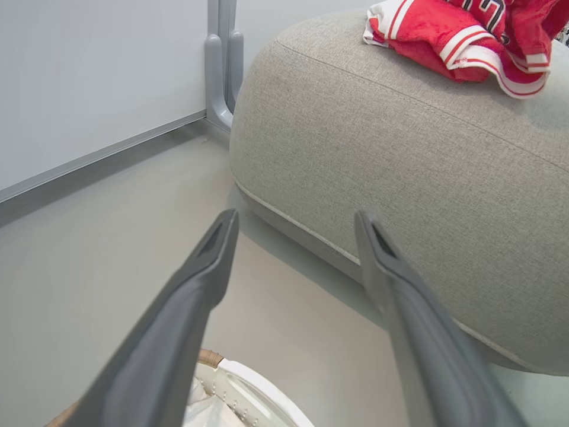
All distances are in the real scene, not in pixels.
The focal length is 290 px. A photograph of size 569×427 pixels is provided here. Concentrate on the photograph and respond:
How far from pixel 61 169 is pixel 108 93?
14.8cm

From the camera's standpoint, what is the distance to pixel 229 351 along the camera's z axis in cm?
39.4

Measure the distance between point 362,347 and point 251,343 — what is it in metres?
0.166

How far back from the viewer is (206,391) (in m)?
0.287

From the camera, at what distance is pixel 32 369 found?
1.107 ft

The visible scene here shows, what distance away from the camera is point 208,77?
23.87 inches

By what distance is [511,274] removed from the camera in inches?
11.13

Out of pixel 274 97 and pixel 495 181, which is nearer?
pixel 495 181

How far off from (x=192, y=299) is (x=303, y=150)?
0.959 feet

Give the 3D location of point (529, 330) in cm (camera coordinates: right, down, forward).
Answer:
(26.7, 12.8, 30.3)

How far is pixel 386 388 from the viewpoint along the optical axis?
15.72 inches

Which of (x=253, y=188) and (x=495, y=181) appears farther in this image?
(x=253, y=188)

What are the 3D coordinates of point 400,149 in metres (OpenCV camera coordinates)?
(0.119, -0.066, 0.288)

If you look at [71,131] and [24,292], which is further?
[71,131]

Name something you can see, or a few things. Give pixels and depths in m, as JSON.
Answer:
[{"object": "pale wall panel", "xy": [57, 118], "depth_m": 0.420}, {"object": "upright grey post", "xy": [222, 59], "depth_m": 0.619}]

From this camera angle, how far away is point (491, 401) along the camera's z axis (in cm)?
5.2

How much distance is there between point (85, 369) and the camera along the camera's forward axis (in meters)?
0.349

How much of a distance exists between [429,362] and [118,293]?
45.6 centimetres
